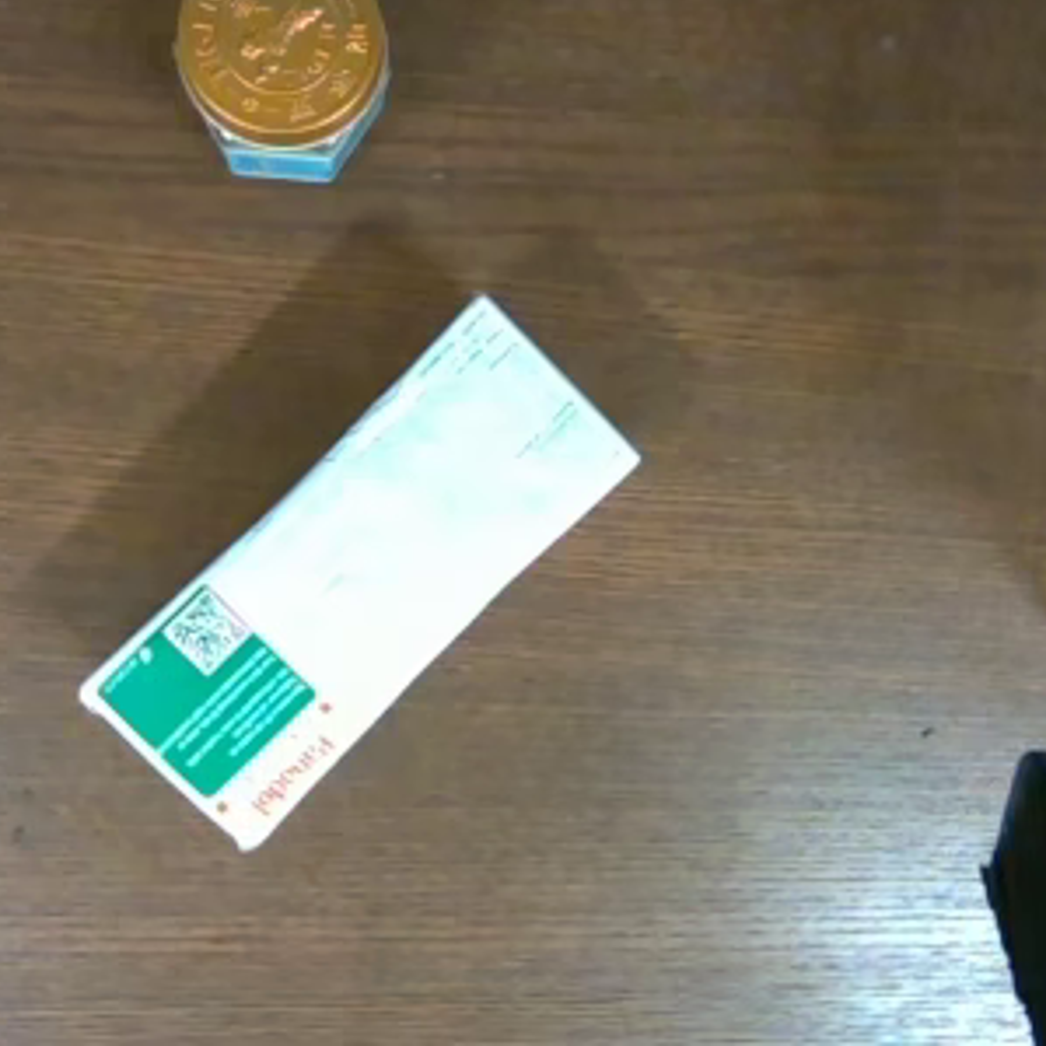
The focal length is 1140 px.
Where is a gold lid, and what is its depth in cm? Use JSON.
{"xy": [281, 36], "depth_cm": 21.7}
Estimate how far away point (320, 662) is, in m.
0.24
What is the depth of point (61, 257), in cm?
26.2
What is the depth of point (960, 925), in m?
0.29
